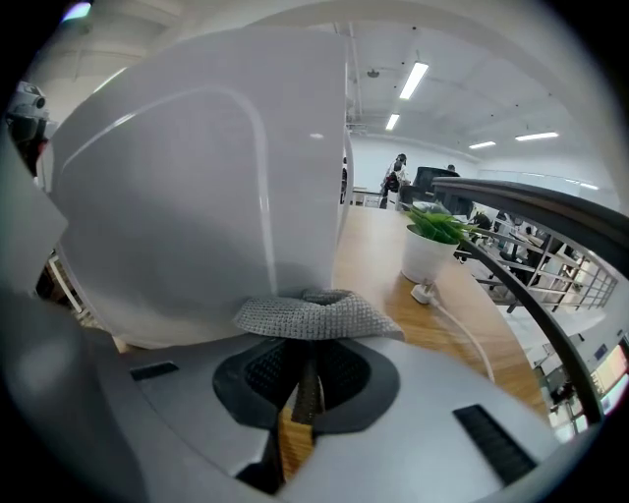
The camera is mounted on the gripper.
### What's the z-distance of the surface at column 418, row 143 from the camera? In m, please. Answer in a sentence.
Seen from the camera, the surface at column 418, row 143 lies at a depth of 3.928 m.

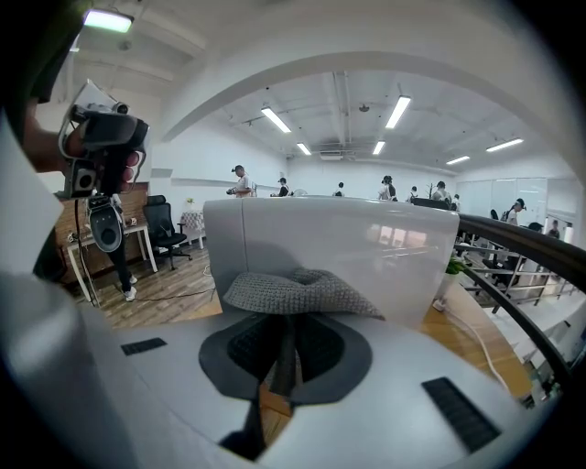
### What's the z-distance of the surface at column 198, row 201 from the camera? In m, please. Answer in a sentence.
Seen from the camera, the surface at column 198, row 201 lies at a depth of 2.759 m.

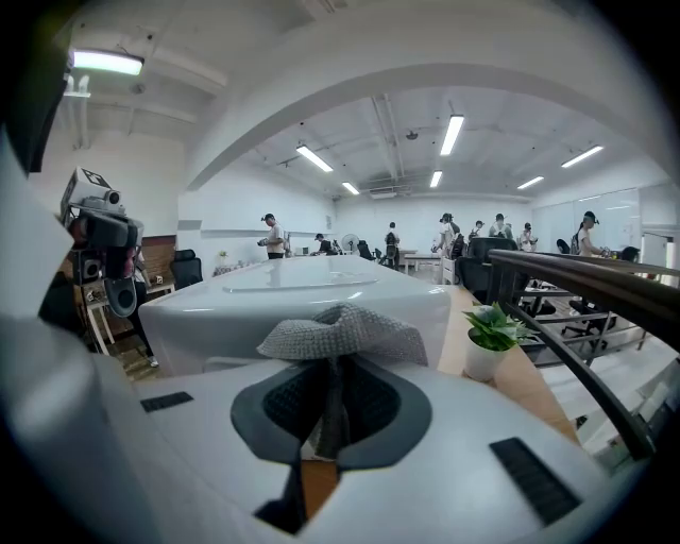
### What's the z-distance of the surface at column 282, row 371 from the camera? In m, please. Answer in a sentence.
Seen from the camera, the surface at column 282, row 371 lies at a depth of 0.071 m.

